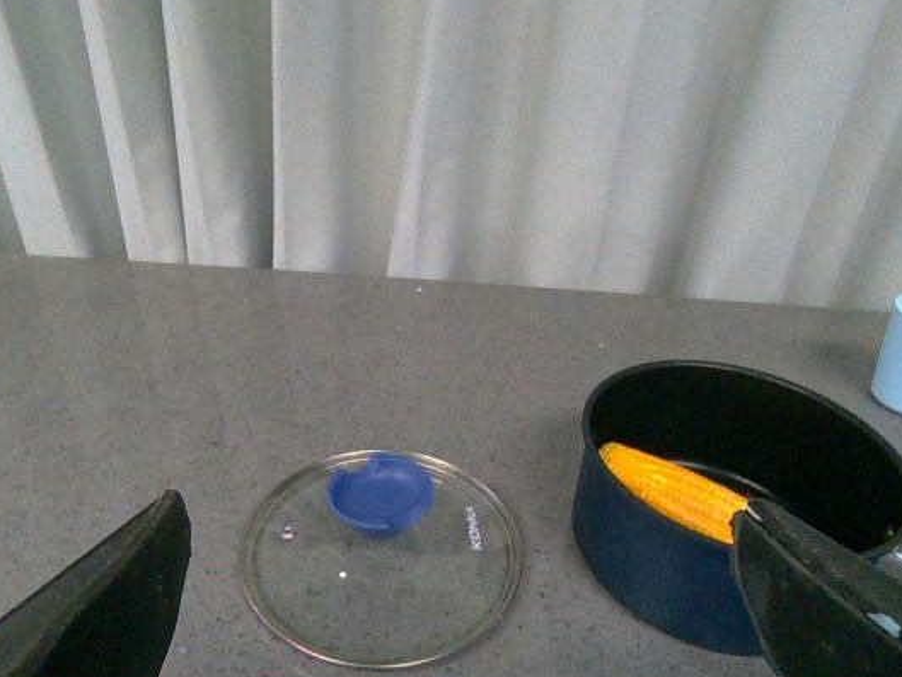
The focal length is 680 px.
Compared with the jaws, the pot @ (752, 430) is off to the right.
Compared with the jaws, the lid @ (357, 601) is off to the left.
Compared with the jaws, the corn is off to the right.
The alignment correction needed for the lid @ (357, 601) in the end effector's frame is 29 mm to the left and 232 mm down.
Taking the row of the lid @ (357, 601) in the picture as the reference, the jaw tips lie above it.
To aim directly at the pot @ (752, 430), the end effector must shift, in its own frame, down.
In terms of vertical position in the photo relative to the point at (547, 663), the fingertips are further up.
